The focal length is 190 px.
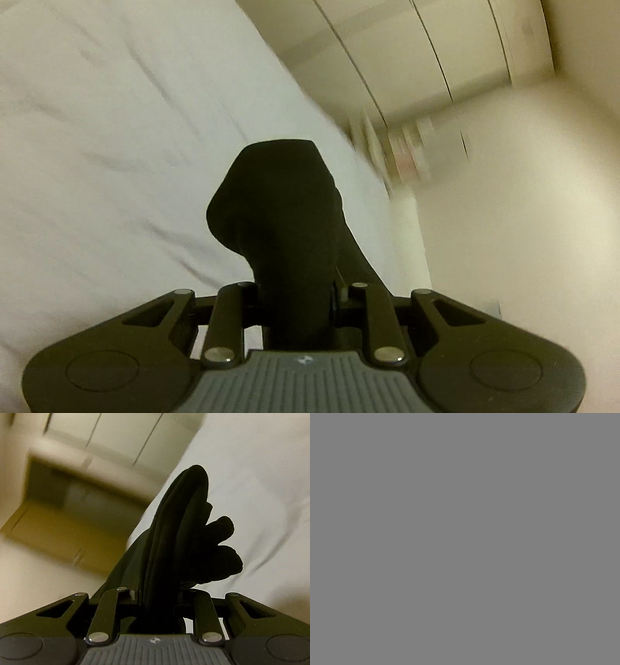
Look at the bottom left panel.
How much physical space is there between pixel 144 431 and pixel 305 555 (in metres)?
2.34

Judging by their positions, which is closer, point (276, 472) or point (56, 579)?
point (276, 472)

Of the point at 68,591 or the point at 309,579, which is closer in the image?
the point at 309,579

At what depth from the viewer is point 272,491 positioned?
44.6 centimetres

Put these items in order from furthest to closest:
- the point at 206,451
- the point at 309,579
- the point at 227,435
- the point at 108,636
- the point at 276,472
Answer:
the point at 206,451, the point at 227,435, the point at 276,472, the point at 309,579, the point at 108,636

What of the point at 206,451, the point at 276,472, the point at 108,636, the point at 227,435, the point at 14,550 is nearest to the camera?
the point at 108,636

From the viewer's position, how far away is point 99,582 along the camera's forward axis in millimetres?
2103

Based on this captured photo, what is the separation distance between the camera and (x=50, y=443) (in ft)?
6.68

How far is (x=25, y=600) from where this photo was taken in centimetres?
154.2

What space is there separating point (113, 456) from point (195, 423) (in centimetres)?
116.1

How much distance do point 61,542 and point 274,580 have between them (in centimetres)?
223.5

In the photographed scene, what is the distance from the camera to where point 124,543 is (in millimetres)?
2567

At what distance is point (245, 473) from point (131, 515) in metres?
2.98

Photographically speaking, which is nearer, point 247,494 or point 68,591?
point 247,494

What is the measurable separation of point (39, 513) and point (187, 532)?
106.17 inches

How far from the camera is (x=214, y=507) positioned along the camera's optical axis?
0.71 meters

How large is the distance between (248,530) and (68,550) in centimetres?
205.4

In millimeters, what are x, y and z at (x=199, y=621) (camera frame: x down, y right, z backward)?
(32, 17, -67)

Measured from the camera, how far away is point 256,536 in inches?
18.58

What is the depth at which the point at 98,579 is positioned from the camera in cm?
212.1

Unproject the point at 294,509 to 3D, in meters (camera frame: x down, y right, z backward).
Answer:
(-0.072, 0.339, -0.374)

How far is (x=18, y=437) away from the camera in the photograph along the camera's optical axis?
1.83 metres

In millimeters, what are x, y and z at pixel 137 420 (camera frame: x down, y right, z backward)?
(-1459, -217, -2032)
